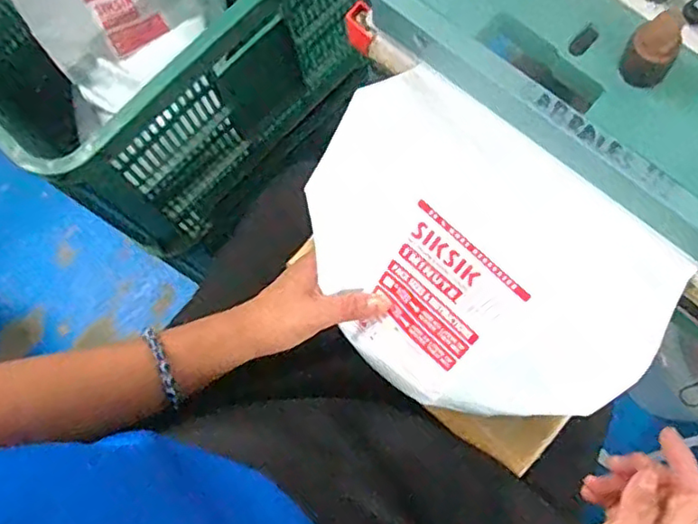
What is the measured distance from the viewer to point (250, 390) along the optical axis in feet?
1.574

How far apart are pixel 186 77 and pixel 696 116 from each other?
478 mm

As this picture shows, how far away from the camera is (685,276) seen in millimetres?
410

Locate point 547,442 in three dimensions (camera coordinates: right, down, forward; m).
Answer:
(0.172, 0.156, 0.507)

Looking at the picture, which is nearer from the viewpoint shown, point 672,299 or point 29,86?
point 672,299

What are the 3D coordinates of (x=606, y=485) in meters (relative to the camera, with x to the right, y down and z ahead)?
(0.182, 0.158, 0.409)

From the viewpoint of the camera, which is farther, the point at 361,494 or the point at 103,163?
the point at 103,163

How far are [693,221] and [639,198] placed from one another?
0.037m

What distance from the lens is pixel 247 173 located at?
889 mm

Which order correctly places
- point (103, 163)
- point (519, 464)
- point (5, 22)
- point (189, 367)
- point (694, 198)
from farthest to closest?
point (5, 22), point (103, 163), point (519, 464), point (189, 367), point (694, 198)

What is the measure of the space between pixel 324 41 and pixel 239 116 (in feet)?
0.474

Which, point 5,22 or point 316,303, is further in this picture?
point 5,22

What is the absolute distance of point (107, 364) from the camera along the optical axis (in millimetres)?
412

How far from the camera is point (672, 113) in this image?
0.393m

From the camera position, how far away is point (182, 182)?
78.6 cm

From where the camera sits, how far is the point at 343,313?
445 millimetres

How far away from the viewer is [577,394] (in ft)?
1.249

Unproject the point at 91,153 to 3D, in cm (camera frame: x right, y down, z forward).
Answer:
(-24.8, -10.3, 61.2)

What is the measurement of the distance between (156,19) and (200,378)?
2.160ft

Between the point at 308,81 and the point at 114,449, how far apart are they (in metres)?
0.627

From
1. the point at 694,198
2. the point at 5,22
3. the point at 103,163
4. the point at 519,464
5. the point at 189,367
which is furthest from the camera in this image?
the point at 5,22

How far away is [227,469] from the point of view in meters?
0.336

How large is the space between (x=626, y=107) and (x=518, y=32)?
0.089m
